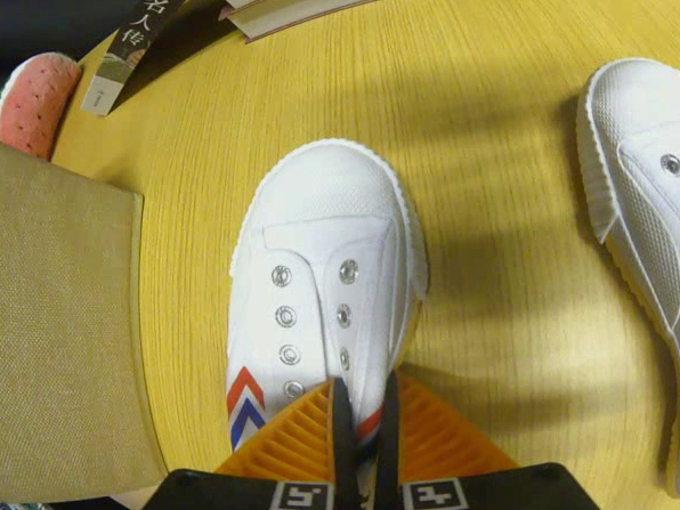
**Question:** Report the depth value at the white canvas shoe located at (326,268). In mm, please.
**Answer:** 144 mm

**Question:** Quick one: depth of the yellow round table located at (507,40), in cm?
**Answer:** 17.5 cm

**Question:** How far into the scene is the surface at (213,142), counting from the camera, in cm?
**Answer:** 26.2 cm

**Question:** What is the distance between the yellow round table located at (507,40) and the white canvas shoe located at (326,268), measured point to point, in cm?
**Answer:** 19.0 cm

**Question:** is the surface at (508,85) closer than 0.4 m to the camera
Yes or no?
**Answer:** yes

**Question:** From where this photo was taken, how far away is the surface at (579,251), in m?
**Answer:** 0.147 m

